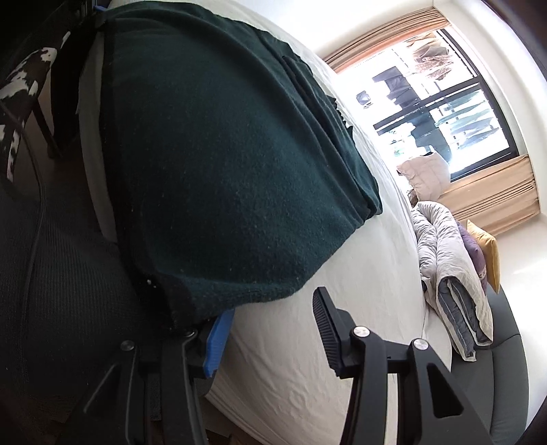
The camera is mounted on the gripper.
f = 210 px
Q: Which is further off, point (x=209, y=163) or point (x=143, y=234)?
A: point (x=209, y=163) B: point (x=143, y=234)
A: A
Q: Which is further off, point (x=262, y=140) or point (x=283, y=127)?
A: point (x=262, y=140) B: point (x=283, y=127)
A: B
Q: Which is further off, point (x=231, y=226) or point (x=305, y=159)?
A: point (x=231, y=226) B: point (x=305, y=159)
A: B
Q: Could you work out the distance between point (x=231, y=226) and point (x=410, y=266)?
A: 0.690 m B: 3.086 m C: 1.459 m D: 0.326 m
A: A
